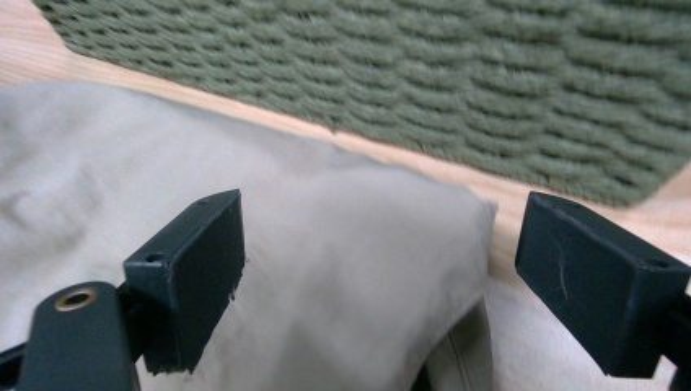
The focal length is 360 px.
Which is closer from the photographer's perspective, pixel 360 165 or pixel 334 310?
pixel 334 310

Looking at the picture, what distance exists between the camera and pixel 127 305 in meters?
0.064

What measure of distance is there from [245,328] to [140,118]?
0.122 meters

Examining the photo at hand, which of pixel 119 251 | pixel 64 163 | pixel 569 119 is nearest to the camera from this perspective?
pixel 569 119

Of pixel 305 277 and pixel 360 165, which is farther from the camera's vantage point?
pixel 360 165

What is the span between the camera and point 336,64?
0.153m

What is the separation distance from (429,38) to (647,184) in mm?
94

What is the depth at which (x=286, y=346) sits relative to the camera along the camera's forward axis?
117 millimetres

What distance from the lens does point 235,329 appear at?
120 mm

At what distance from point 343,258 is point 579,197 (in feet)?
0.326

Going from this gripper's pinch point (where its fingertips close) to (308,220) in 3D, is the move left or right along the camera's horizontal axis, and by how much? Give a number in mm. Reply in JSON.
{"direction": "left", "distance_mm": 23}

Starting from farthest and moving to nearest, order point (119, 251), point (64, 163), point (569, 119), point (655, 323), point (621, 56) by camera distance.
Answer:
point (64, 163) > point (119, 251) > point (569, 119) > point (621, 56) > point (655, 323)

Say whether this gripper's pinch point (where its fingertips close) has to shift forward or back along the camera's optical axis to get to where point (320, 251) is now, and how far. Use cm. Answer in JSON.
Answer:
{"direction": "forward", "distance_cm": 2.3}

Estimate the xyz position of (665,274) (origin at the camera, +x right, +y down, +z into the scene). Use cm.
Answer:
(5.4, 1.3, 5.9)

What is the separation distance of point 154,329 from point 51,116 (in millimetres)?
165

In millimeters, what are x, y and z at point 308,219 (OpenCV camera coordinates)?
(-15, 10, 143)

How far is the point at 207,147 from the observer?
16.5cm

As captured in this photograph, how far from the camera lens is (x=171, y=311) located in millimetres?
64

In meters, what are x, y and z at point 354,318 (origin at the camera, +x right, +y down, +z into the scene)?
(0.003, 0.042, 0.121)

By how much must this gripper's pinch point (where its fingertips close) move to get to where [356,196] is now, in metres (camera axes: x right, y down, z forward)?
(-0.004, -0.006, 0.034)

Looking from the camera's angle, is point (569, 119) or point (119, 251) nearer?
point (569, 119)

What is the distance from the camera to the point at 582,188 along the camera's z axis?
140 millimetres

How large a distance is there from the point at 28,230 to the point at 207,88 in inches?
4.54

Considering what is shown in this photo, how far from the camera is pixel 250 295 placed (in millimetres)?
127

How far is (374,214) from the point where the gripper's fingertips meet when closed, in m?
0.029

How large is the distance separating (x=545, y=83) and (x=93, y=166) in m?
0.193

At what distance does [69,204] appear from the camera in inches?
6.14
